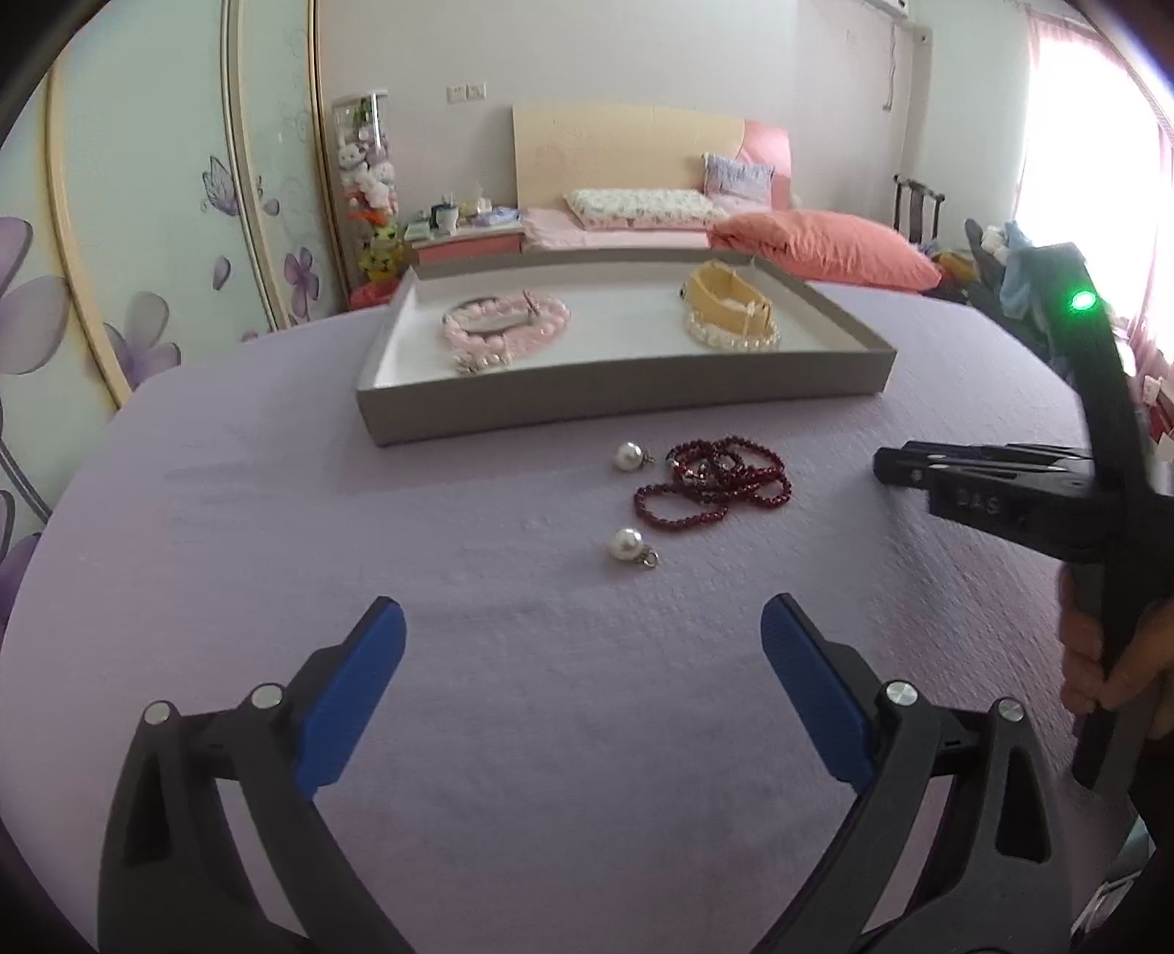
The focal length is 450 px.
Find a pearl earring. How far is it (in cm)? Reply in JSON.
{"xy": [625, 544], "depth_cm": 16.6}
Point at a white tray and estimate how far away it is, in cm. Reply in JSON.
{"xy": [572, 376], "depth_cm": 21.0}
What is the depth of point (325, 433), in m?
0.227
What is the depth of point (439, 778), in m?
0.109
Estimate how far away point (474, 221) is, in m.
1.678
